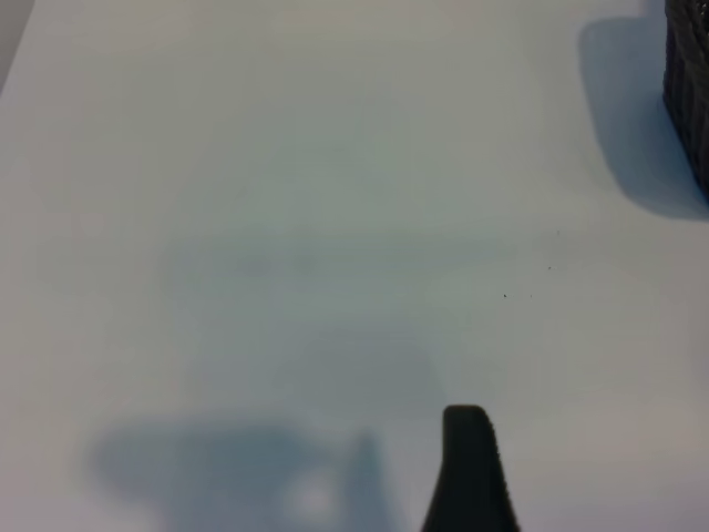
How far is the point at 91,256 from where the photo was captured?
0.30 meters

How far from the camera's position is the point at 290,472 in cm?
23.9

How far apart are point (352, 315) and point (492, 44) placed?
0.709 ft

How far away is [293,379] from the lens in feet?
0.85

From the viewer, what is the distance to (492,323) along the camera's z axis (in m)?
0.27

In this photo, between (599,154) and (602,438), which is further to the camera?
(599,154)

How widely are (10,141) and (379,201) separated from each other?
0.725 ft

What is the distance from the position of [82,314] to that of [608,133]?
30.2 centimetres

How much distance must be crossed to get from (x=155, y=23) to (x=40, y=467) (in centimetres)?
29.0

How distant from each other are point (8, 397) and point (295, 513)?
0.14m

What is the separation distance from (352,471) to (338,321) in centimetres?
6.8

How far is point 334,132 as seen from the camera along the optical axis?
13.37 inches

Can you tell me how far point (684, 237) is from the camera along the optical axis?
297 mm

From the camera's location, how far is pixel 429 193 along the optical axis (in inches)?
12.39

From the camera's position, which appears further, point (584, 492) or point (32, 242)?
point (32, 242)

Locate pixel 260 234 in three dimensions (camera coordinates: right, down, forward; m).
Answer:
(-0.053, -0.009, 0.302)

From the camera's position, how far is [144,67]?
37.2 cm

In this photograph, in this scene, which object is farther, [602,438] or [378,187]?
[378,187]

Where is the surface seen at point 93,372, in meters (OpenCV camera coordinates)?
(-0.122, 0.056, 0.263)

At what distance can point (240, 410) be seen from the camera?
0.25 m

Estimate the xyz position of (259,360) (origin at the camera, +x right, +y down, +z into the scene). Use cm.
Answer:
(-4.7, 5.1, 26.5)
